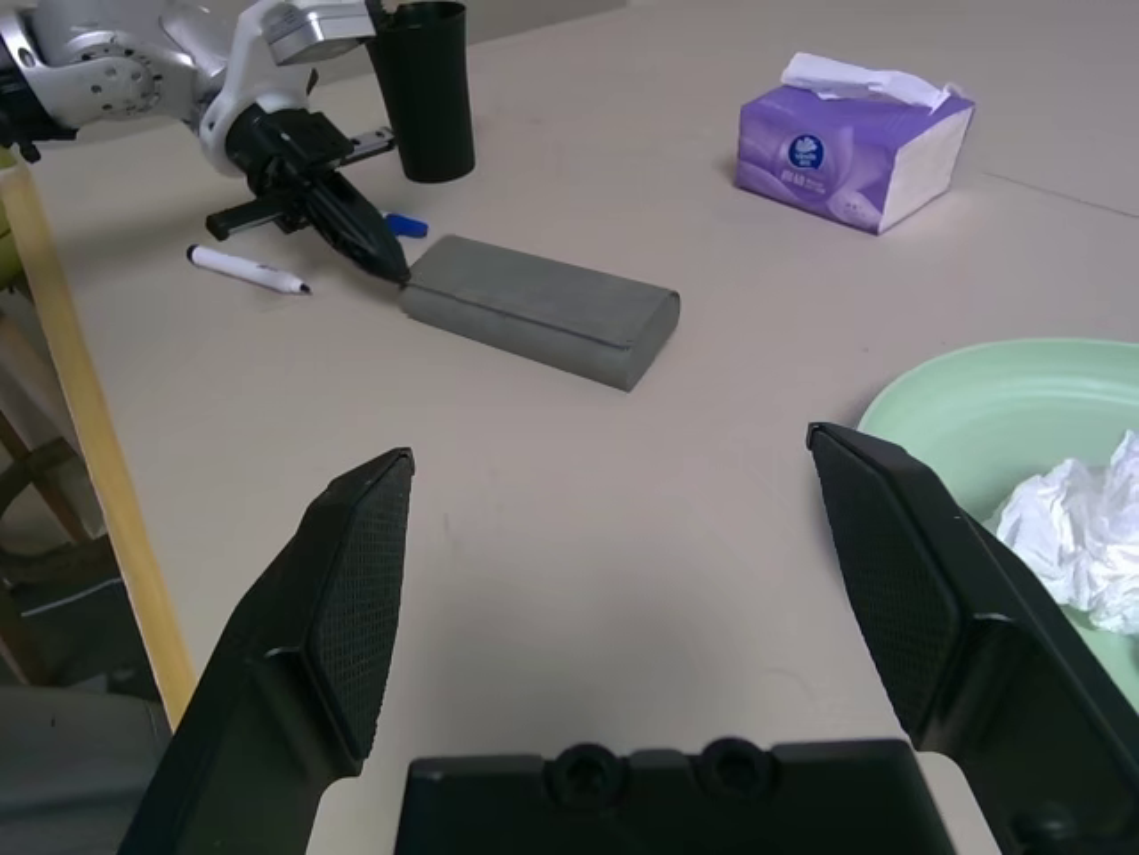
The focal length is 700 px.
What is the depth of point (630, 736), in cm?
23.1
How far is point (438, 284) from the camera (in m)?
0.408
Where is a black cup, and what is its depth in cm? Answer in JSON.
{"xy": [417, 52], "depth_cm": 50.8}
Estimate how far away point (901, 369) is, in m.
0.359
